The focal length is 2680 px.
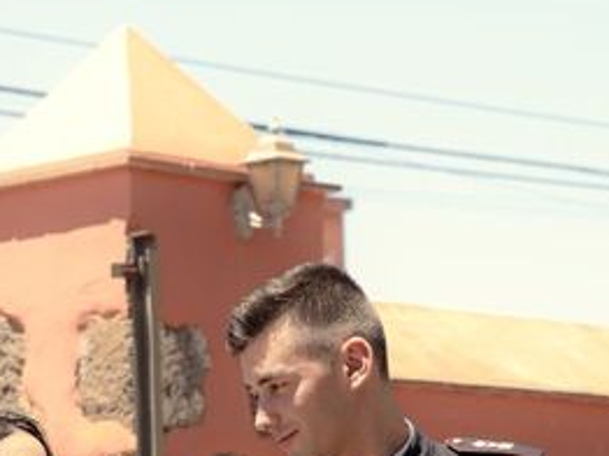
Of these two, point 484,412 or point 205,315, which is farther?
point 484,412

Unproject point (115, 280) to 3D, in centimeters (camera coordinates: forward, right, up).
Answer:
(900, -64, -18)

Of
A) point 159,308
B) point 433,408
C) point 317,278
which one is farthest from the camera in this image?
point 433,408

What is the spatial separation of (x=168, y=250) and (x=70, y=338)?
0.45m

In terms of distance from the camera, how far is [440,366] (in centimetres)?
1120

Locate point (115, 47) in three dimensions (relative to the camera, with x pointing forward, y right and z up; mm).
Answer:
(9715, -689, 655)

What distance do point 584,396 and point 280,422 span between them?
6.90 m

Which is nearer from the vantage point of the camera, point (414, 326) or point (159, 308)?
point (159, 308)

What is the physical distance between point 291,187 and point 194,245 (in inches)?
17.1

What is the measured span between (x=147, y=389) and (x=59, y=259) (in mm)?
594

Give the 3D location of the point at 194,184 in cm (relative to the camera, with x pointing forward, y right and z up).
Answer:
(928, -38, 15)

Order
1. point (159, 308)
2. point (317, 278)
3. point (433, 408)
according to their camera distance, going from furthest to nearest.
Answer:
point (433, 408) → point (159, 308) → point (317, 278)

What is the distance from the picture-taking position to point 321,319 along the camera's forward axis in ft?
16.2

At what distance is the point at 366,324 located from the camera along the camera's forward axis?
4.97 metres

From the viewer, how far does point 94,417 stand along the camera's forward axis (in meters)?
8.98

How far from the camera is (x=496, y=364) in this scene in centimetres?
1162

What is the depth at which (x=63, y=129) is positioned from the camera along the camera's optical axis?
9446mm

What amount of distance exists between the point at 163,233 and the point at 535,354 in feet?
11.0

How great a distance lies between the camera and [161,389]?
8.91 metres

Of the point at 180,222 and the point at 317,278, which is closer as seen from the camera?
the point at 317,278

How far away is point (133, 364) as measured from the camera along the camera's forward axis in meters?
8.92

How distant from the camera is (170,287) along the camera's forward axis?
9.12 meters

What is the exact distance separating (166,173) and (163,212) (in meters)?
0.14
